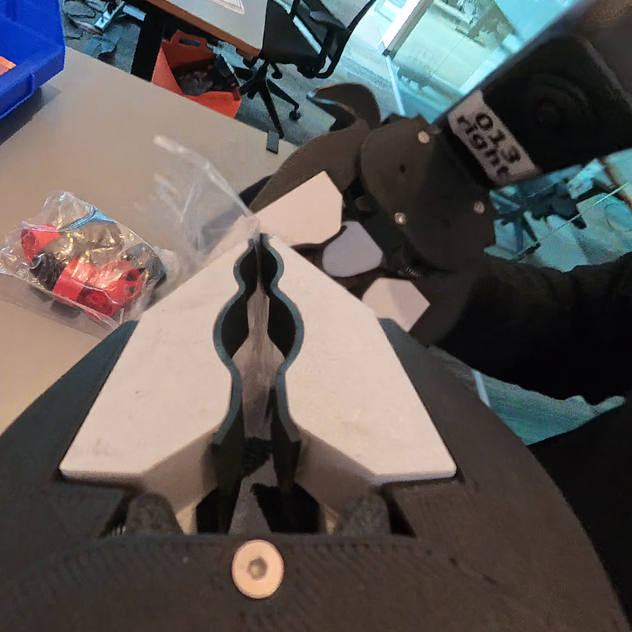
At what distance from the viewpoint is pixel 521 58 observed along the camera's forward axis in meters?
0.129

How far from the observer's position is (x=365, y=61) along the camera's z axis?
11.729 feet

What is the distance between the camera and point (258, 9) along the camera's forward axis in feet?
5.122

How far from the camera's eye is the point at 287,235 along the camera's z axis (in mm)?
159

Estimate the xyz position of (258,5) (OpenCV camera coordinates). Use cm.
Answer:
(-24.6, -128.5, 157.7)

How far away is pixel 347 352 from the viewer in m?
0.088

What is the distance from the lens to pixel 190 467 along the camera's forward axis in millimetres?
67

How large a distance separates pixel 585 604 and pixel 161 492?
0.187 ft

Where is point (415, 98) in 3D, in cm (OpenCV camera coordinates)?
(85.7, -198.4, 371.3)

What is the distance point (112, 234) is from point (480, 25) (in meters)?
4.590

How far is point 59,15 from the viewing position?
36.2 cm

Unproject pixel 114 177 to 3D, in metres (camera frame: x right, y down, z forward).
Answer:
(-0.220, -0.151, 0.408)

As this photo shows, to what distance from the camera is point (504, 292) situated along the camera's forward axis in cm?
37.3

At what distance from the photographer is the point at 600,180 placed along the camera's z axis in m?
2.733
